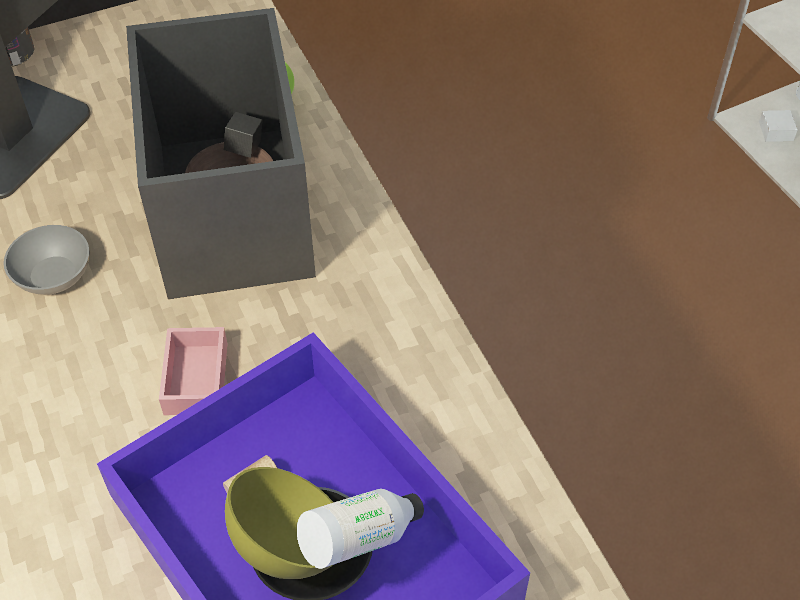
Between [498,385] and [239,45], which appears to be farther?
[239,45]

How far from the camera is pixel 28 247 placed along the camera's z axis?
61.95 inches

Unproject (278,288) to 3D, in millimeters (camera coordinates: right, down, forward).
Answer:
(-164, -15, 1557)

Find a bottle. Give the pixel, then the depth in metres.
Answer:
[355, 526], 1.201 metres

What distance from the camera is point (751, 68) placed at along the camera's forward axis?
2.924 m

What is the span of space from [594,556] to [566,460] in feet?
3.027

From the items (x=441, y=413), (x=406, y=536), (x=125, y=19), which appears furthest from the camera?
(x=125, y=19)

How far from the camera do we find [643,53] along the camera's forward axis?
2.960 m

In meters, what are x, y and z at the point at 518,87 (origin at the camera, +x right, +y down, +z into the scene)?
(0.296, -0.530, 2.883)

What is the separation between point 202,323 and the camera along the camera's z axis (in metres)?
1.522

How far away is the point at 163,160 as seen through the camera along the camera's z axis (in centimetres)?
170.0

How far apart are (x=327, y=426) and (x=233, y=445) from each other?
116mm

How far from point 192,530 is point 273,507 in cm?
10.4

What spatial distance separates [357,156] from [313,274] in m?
0.236

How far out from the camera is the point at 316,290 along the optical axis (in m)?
1.555

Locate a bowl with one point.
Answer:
(271,520)

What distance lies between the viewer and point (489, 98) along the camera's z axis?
9.379ft

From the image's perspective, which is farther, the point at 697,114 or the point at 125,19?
the point at 697,114

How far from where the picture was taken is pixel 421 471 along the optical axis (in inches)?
51.69
